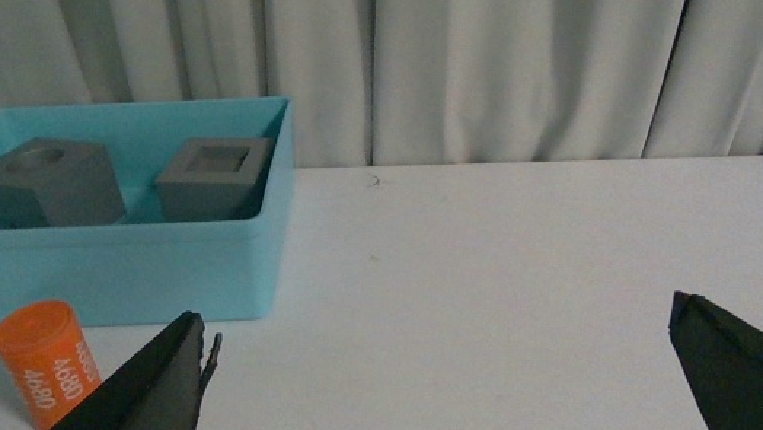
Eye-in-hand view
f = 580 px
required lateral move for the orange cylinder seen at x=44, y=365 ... Left.
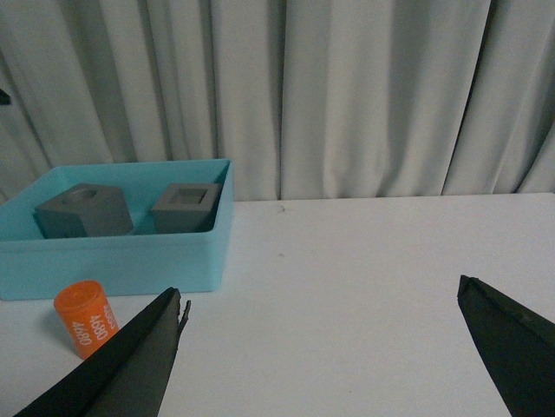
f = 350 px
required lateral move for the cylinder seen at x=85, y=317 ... Left.
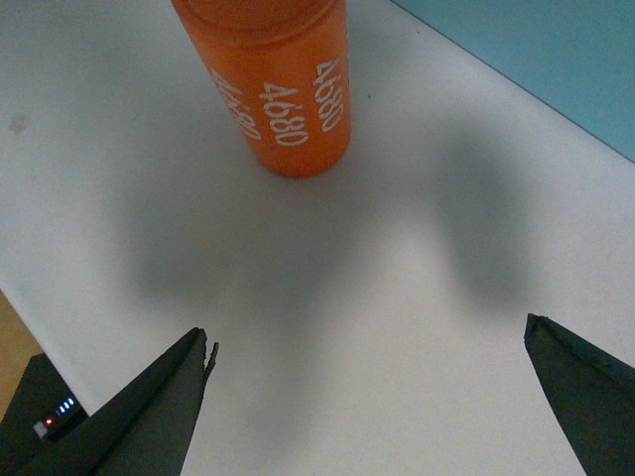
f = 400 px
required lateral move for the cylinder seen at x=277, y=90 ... Left.
